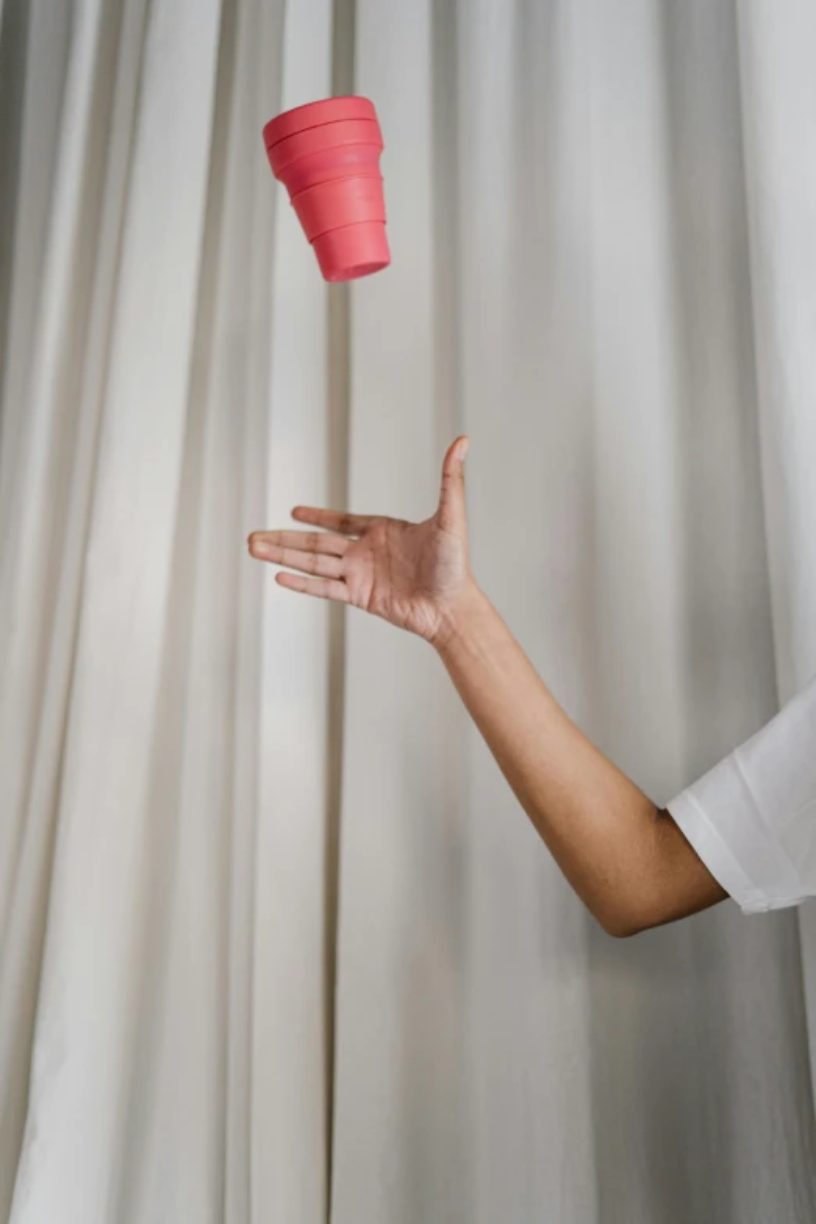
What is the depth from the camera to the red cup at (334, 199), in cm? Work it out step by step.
Edge pixels: (312, 102), (361, 277)
Real size across the line of sight: about 13.6 cm
Size in pixels = sqrt((361 - 312)^2 + (277 - 102)^2) = 182 px
Focal length: about 1000 px
Distance = focal length * real size / size in pixels = 1000 * 13.6 / 182 = 74.7 cm
